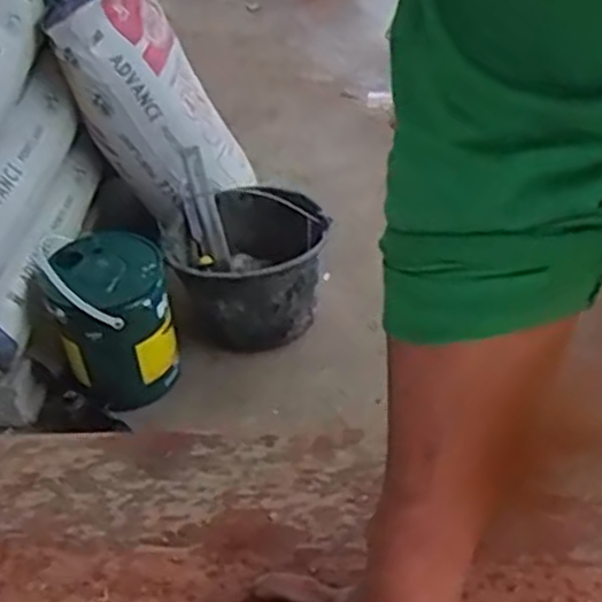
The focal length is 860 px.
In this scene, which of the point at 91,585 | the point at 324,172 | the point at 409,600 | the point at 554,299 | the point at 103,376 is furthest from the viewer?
the point at 324,172

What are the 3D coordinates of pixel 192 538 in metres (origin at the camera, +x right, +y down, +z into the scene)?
(-0.065, 0.142, 0.514)

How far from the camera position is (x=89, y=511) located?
536 mm

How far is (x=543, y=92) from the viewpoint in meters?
0.297

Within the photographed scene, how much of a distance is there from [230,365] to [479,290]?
110.6 cm

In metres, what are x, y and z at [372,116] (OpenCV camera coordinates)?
(0.169, -0.431, 2.031)

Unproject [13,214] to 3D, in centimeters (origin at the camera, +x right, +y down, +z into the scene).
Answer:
(-40.5, -12.2, 122.6)

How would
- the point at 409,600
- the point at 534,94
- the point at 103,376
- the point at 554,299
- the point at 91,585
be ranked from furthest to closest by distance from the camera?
the point at 103,376, the point at 91,585, the point at 409,600, the point at 554,299, the point at 534,94

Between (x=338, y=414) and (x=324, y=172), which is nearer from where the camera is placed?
(x=338, y=414)

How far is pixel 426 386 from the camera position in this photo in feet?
1.152

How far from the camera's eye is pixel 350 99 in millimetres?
2079

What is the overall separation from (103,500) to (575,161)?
0.366m

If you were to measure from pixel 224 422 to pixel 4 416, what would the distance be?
331mm

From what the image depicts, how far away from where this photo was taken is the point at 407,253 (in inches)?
13.65

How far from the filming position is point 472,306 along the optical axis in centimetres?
33.5

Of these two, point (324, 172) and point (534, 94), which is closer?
point (534, 94)

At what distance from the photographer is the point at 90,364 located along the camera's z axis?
123.8 centimetres

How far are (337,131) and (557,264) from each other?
1732mm

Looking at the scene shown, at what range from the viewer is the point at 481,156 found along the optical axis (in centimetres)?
31.1

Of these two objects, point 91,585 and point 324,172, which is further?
point 324,172

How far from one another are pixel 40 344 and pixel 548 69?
110.3cm

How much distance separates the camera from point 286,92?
2049 mm

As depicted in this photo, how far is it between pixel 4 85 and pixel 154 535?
0.892m
